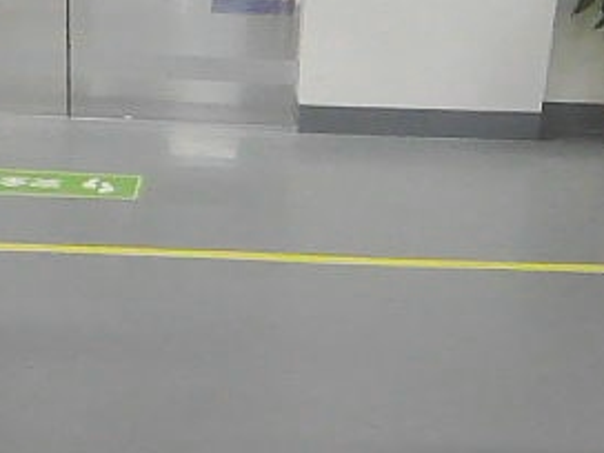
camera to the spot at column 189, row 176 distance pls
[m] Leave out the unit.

3.54

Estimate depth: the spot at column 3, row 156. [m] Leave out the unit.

3.65

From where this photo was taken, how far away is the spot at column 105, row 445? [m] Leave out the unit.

1.92

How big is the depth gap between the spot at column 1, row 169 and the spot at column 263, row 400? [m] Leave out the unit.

1.38

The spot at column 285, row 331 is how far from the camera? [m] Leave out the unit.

2.43

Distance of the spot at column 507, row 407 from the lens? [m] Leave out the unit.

2.16

